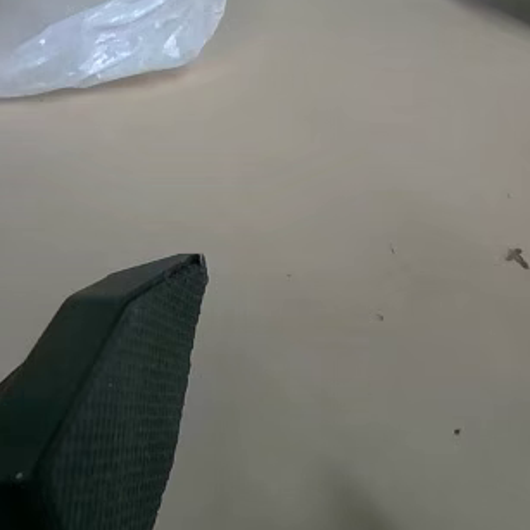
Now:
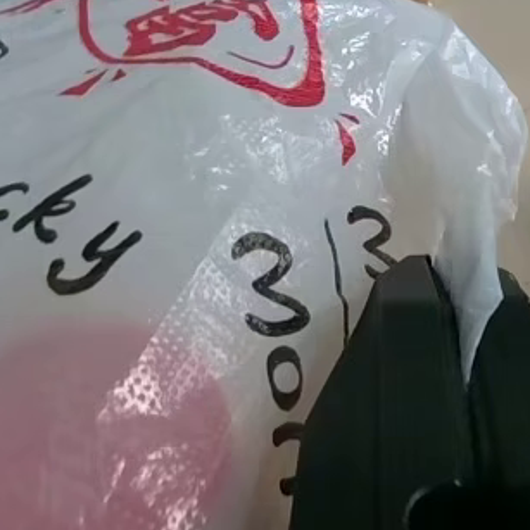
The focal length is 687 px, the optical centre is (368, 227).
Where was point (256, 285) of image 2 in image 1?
out of view
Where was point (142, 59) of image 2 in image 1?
out of view
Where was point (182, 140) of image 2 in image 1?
out of view
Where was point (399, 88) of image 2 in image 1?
out of view
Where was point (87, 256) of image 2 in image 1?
out of view
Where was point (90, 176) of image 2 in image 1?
out of view
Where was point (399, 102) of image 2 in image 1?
out of view
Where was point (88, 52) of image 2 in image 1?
out of view
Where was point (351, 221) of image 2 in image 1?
out of view
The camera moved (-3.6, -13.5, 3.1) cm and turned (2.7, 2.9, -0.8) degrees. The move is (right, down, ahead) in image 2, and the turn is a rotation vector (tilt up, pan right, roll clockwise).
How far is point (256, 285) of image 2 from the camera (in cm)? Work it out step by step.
Same point in image 1: out of view, so can't triangulate
Depth ≈ 9.6 cm
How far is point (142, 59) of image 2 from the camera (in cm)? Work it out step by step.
Same point in image 1: out of view, so can't triangulate
Depth ≈ 13.0 cm
